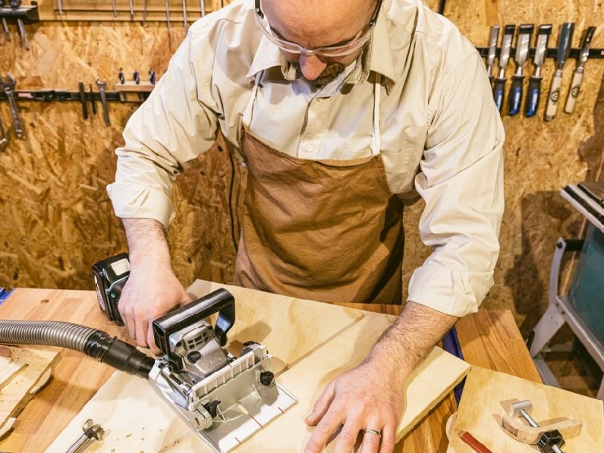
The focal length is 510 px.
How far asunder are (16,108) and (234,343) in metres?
1.99

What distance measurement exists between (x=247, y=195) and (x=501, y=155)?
2.79ft

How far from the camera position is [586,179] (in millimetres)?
2832

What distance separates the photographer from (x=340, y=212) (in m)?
1.65

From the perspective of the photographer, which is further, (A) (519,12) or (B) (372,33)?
(A) (519,12)

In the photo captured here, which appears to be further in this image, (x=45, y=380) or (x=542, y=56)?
(x=542, y=56)

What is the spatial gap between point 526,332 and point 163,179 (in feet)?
8.43

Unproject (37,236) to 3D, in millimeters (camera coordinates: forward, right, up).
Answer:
(3021, -1571, -59)

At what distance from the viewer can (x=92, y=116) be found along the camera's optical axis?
8.74 feet

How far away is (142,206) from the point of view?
5.06ft

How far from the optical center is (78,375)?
134 centimetres

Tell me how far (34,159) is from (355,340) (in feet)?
7.25

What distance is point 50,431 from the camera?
1.19 meters

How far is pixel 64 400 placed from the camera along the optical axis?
127 centimetres

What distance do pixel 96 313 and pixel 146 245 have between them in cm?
28

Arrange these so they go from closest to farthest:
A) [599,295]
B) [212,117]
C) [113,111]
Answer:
[212,117]
[599,295]
[113,111]

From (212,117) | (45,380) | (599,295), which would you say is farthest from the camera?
(599,295)

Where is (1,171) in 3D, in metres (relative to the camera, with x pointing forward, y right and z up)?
(2.81, -1.67, 0.31)

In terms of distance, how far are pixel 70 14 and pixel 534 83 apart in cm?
224

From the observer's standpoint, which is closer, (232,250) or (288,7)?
(288,7)

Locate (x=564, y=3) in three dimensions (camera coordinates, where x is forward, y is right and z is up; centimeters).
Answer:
(243, 123, 104)

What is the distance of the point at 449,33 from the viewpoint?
1.42 meters

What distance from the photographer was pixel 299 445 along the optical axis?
113 cm
